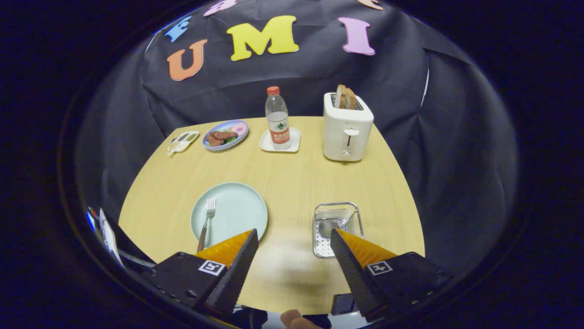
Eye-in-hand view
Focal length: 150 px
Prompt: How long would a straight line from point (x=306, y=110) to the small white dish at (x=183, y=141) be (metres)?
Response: approx. 0.65 m

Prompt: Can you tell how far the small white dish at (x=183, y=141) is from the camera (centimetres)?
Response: approx. 57 cm

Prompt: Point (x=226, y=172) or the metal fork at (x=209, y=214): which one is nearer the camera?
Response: the metal fork at (x=209, y=214)

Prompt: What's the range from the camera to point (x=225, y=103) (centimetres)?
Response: approx. 71 cm

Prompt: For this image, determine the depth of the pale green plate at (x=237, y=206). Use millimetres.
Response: approx. 333 mm

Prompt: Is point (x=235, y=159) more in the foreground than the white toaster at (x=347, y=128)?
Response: no

